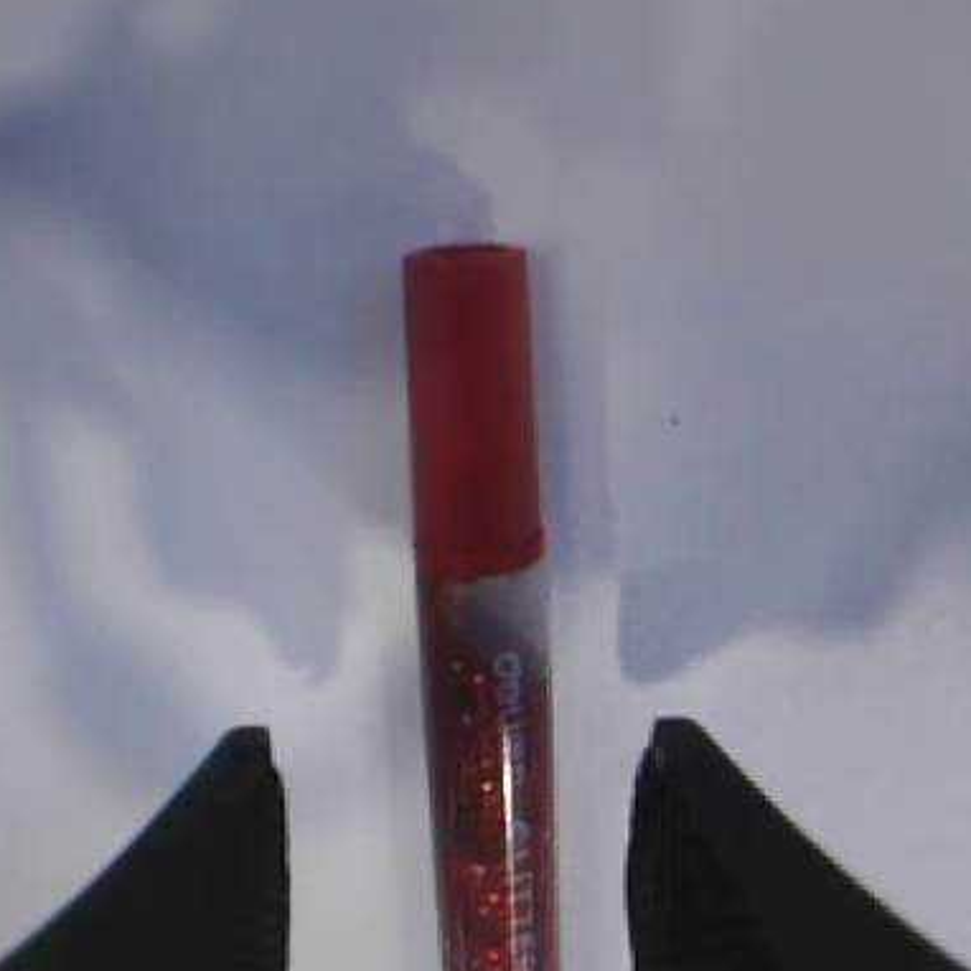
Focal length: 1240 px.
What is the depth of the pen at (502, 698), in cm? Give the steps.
Physical size: about 1.4 cm
Edge pixels: (426, 702), (551, 697)
Size in the image = sqrt((551 - 426)^2 + (702 - 697)^2) = 125 px
Depth = focal length * physical size / size in the image = 1240 * 1.4 / 125 = 13.9 cm
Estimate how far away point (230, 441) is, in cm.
14.1
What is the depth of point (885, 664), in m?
0.142
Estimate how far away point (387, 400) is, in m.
0.138
